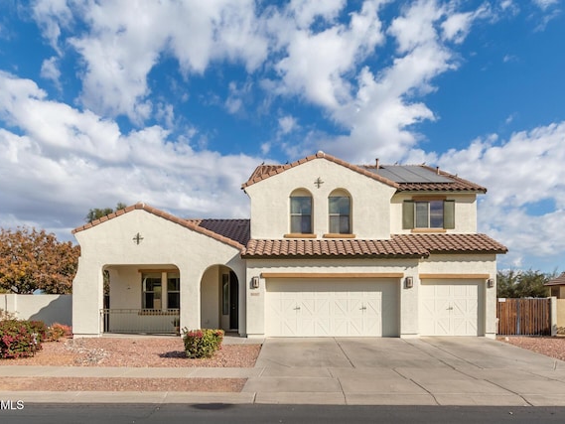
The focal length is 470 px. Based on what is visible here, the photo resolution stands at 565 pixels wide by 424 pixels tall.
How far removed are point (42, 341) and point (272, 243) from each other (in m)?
8.63

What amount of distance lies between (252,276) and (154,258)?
385cm

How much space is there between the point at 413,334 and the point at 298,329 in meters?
4.29

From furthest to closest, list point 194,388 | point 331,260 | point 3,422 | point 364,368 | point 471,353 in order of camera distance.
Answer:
point 331,260 → point 471,353 → point 364,368 → point 194,388 → point 3,422

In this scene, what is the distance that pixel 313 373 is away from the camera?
11.4 m

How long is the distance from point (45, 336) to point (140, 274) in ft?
17.0

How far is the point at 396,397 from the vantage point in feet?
30.6

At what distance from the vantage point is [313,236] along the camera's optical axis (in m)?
18.9

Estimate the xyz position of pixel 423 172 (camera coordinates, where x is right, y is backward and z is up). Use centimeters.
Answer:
(694, -2330, 195)

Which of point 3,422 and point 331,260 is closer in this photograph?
point 3,422

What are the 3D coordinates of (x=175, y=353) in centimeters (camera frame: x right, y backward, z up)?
(-329, -1431, -432)

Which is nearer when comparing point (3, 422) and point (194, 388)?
point (3, 422)

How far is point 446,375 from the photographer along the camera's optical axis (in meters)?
11.4

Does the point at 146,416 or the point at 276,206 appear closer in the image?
the point at 146,416

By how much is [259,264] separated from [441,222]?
27.1ft

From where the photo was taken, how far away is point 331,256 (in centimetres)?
1758

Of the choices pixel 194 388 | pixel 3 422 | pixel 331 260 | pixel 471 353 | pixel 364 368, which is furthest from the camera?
pixel 331 260

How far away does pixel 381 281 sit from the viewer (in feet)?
59.4

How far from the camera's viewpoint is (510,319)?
19689mm

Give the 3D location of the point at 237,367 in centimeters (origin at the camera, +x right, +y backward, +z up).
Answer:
(-116, -1213, -404)

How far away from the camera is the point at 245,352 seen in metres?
14.7

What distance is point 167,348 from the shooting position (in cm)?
1529

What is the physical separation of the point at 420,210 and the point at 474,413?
41.5 ft
